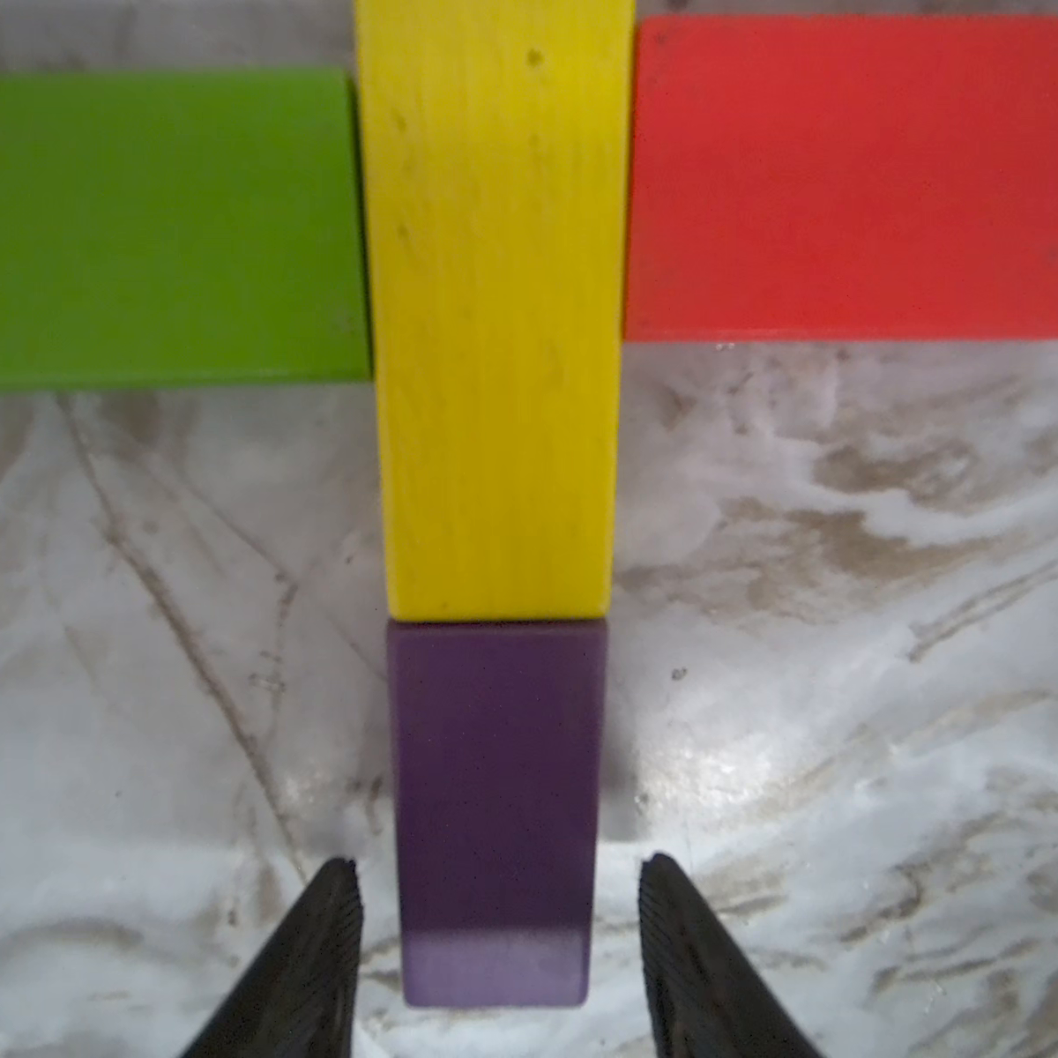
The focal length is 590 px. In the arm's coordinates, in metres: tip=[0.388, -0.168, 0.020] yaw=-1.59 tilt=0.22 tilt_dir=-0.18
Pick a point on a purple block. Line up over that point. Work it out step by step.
Purple block: pixel (497, 807)
Where the gripper would land: (502, 884)
Gap right in the picture ≈ 0.000 m
Gap up in the picture ≈ 0.018 m
Picture right, in the arm's axes = (cos(yaw), sin(yaw)) = (cos(-1.59), sin(-1.59)) = (-0.019, -1.000)
Picture up, in the arm's axes = (-sin(yaw), cos(yaw)) = (1.000, -0.019)
Move = gap right × picture right + gap up × picture up = 0.000 × (-0.019, -1.000) + 0.018 × (1.000, -0.019) = (0.018, 0.000) m
Goal = tip + move = (0.388, -0.168) + (0.018, 0.000) = (0.406, -0.168) m
Length of the move = √(0.018² + 0.000²) = 0.018 m
Already lined up (within 0.02 m)? 0.018 < 0.02, so yes
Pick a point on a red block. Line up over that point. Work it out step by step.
Red block: pixel (895, 174)
Where the gripper would land: (502, 884)
Gap right in the picture ≈ 0.042 m
Gap up in the picture ≈ 0.093 m
Picture right, in the arm's axes = (cos(yaw), sin(yaw)) = (cos(-1.59), sin(-1.59)) = (-0.019, -1.000)
Picture up, in the arm's axes = (-sin(yaw), cos(yaw)) = (1.000, -0.019)
Move = gap right × picture right + gap up × picture up = 0.042 × (-0.019, -1.000) + 0.093 × (1.000, -0.019) = (0.092, -0.044) m
Goal = tip + move = (0.388, -0.168) + (0.092, -0.044) = (0.480, -0.212) m
Length of the move = √(0.092² + (-0.044)²) = 0.102 m
Already lined up (within 0.02 m)? 0.102 ≥ 0.02, so no
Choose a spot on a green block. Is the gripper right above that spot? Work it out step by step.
Green block: pixel (80, 227)
Where the gripper would land: (502, 884)
Gap right in the picture ≈ -0.046 m
Gap up in the picture ≈ 0.088 m
Picture right, in the arm's axes = (cos(yaw), sin(yaw)) = (cos(-1.59), sin(-1.59)) = (-0.019, -1.000)
Picture up, in the arm's axes = (-sin(yaw), cos(yaw)) = (1.000, -0.019)
Move = gap right × picture right + gap up × picture up = -0.046 × (-0.019, -1.000) + 0.088 × (1.000, -0.019) = (0.089, 0.044) m
Goal = tip + move = (0.388, -0.168) + (0.089, 0.044) = (0.477, -0.124) m
Length of the move = √(0.089² + 0.044²) = 0.099 m
Lined up (within 0.02 m)? 0.099 ≥ 0.02, so no
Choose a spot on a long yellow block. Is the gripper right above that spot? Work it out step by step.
Long yellow block: pixel (497, 309)
Where the gripper would land: (502, 884)
Gap right in the picture ≈ -0.001 m
Gap up in the picture ≈ 0.080 m
Picture right, in the arm's axes = (cos(yaw), sin(yaw)) = (cos(-1.59), sin(-1.59)) = (-0.019, -1.000)
Picture up, in the arm's axes = (-sin(yaw), cos(yaw)) = (1.000, -0.019)
Move = gap right × picture right + gap up × picture up = -0.001 × (-0.019, -1.000) + 0.080 × (1.000, -0.019) = (0.080, -0.001) m
Goal = tip + move = (0.388, -0.168) + (0.080, -0.001) = (0.468, -0.169) m
Length of the move = √(0.080² + (-0.001)²) = 0.080 m
Lined up (within 0.02 m)? 0.080 ≥ 0.02, so no
